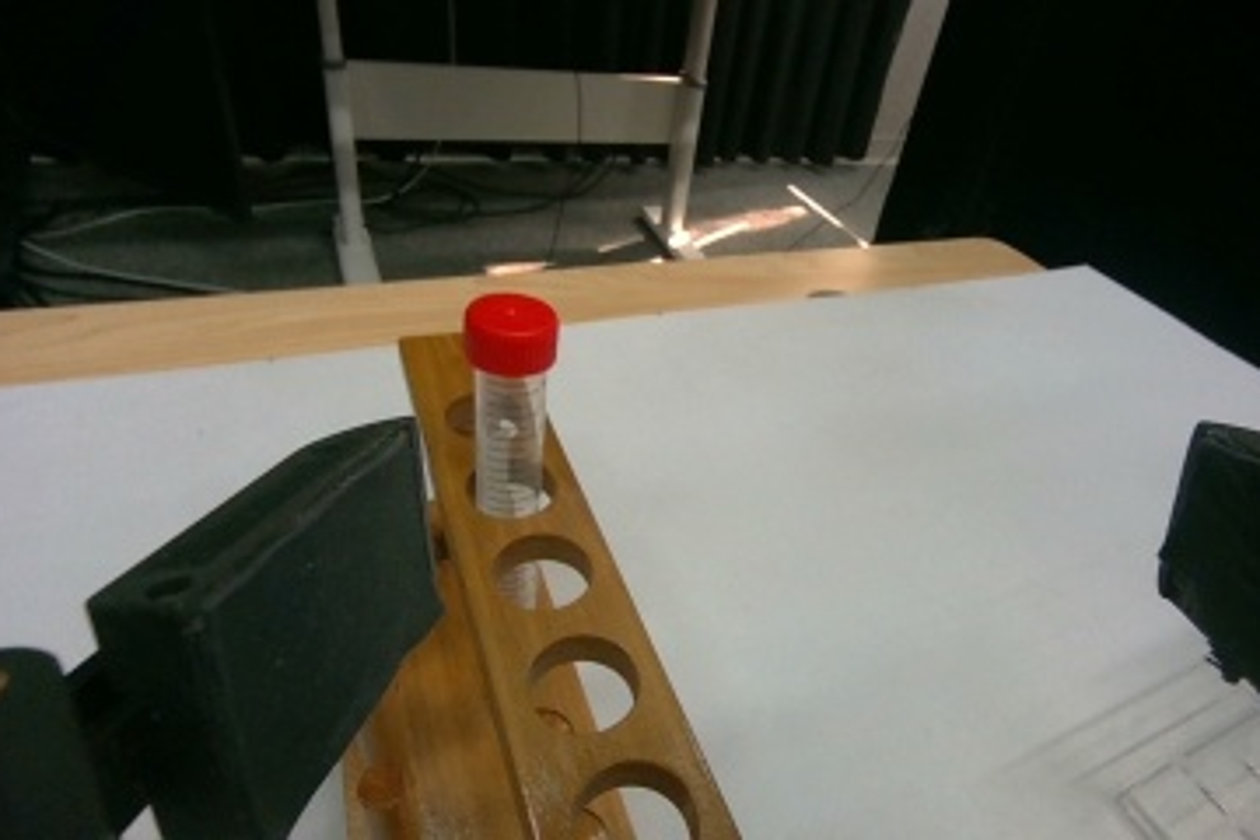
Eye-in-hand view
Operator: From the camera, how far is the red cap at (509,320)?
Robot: about 16.8 centimetres
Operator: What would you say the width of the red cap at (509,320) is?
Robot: about 1.9 centimetres
